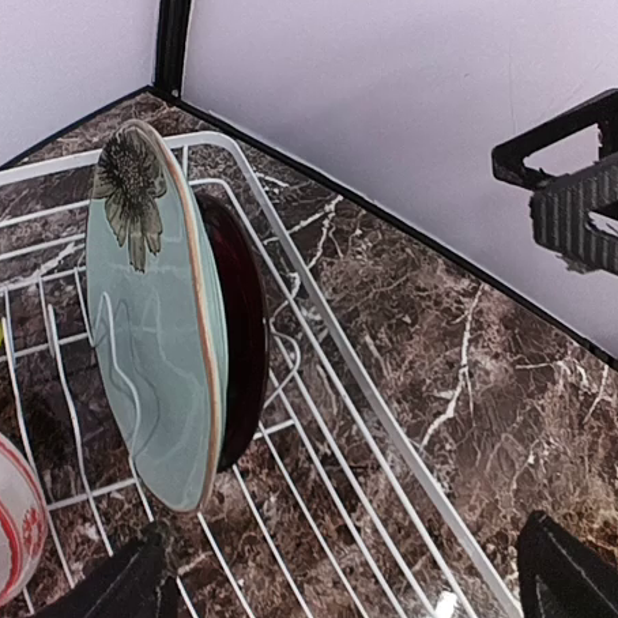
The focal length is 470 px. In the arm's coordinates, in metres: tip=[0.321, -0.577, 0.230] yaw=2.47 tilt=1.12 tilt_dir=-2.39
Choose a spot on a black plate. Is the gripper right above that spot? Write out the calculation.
Black plate: at (241, 338)
Spot straight below the gripper: (253, 591)
Gap right in the picture ≈ -0.027 m
Gap up in the picture ≈ 0.104 m
Picture right, in the arm's axes = (cos(yaw), sin(yaw)) = (cos(2.47), sin(2.47)) = (-0.783, 0.622)
Picture up, in the arm's axes = (-sin(yaw), cos(yaw)) = (-0.622, -0.783)
Move = gap right × picture right + gap up × picture up = -0.027 × (-0.783, 0.622) + 0.104 × (-0.622, -0.783) = (-0.044, -0.098) m
Goal = tip + move = (0.321, -0.577) + (-0.044, -0.098) = (0.277, -0.675) m
Distance to move = √((-0.044)² + (-0.098)²) = 0.107 m
Lined up (within 0.02 m)? 0.107 ≥ 0.02, so no
